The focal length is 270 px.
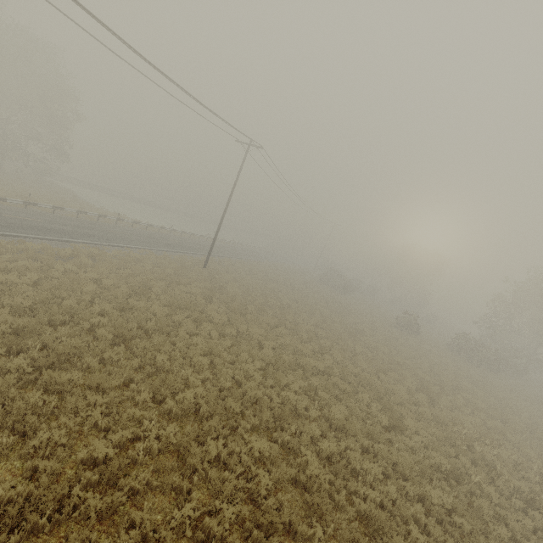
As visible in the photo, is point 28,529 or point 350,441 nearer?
point 28,529

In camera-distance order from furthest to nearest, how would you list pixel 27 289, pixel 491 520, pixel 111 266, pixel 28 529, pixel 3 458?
pixel 111 266, pixel 27 289, pixel 491 520, pixel 3 458, pixel 28 529

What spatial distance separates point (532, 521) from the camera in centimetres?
916

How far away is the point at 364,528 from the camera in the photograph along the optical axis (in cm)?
692

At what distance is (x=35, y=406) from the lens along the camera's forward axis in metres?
6.37

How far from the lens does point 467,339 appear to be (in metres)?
31.6

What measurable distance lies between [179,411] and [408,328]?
112 feet

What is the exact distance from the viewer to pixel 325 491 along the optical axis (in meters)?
7.24

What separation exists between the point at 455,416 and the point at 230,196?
2214 cm

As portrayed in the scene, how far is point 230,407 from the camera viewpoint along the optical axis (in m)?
9.23

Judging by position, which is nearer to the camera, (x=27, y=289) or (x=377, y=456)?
(x=377, y=456)

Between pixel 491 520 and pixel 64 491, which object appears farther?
pixel 491 520

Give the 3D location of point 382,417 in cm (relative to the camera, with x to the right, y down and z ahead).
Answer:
(463, 611, 1134)

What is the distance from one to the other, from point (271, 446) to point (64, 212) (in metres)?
29.6

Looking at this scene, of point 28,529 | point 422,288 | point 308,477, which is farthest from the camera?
point 422,288

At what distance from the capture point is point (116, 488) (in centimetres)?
551

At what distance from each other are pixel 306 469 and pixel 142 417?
460 centimetres

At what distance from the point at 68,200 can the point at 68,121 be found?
38.8 feet

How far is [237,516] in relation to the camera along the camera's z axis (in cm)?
576

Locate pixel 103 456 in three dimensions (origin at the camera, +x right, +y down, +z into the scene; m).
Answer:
(-3.65, 4.04, 5.91)
